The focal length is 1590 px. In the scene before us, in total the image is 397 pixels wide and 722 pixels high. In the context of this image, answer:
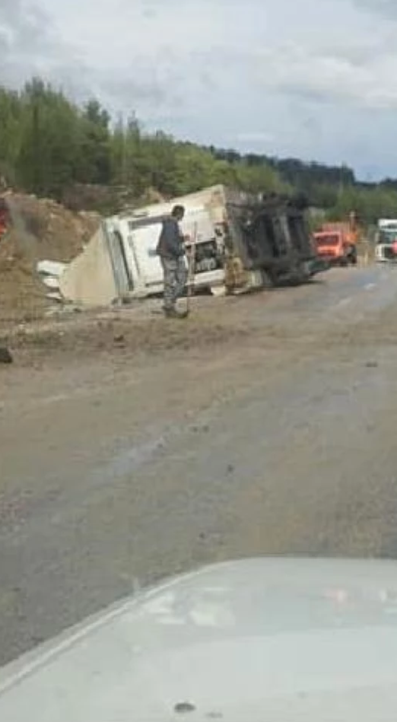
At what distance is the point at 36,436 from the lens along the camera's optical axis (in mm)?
12342

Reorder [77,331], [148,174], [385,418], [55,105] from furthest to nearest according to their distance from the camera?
[148,174]
[55,105]
[77,331]
[385,418]

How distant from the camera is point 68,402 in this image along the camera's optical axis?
14759mm

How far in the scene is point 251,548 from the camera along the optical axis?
7875 millimetres

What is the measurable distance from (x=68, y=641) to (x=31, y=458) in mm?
7549

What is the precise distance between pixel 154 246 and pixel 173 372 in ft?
54.3

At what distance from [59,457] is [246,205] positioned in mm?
27547

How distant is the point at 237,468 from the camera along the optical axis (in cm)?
1055

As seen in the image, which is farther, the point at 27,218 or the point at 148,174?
the point at 148,174

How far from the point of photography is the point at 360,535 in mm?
8155

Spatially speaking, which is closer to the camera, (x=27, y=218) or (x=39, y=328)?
(x=39, y=328)

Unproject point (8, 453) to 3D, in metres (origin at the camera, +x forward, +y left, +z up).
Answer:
(11.44, 1.37, -0.66)

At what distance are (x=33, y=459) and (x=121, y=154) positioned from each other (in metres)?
64.6

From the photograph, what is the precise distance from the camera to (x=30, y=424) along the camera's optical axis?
13.1 m

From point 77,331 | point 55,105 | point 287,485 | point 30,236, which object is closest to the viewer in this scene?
point 287,485

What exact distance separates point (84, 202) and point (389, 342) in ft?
143

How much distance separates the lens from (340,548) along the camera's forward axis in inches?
307

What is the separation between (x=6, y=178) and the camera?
178ft

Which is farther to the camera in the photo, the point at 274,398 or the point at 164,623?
the point at 274,398

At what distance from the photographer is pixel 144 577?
728 cm

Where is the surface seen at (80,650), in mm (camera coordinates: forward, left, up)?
(3547, 262, -641)

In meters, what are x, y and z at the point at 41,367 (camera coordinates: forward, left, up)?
(18.51, 1.83, -0.07)

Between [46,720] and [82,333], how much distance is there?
2080 cm
